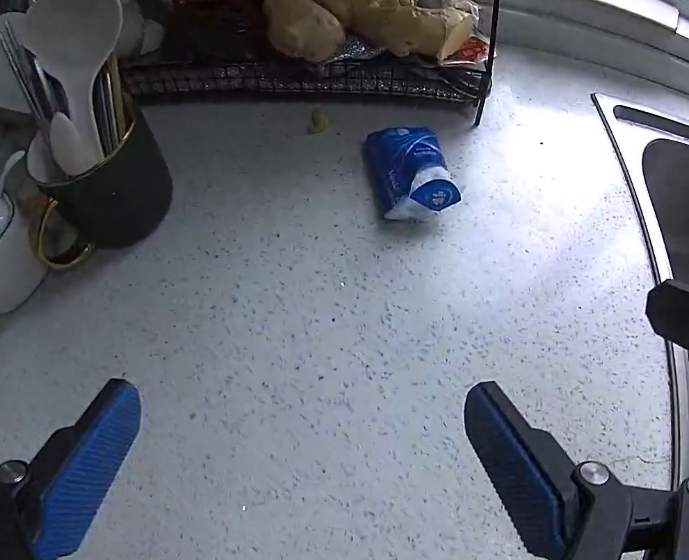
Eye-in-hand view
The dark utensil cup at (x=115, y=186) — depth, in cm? Approximately 24.6 centimeters.
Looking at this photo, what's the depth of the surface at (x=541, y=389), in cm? Approximately 25.8 centimeters.
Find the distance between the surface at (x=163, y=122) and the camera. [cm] Approximately 36.2 centimeters.
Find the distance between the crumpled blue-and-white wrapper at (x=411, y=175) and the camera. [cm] Approximately 29.7 centimeters.
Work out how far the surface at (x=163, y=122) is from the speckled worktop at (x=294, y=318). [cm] Approximately 23.8 centimeters.
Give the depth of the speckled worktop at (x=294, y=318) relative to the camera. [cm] Approximately 28.0 centimeters.
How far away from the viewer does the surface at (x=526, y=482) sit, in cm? Approximately 7.8 centimeters.
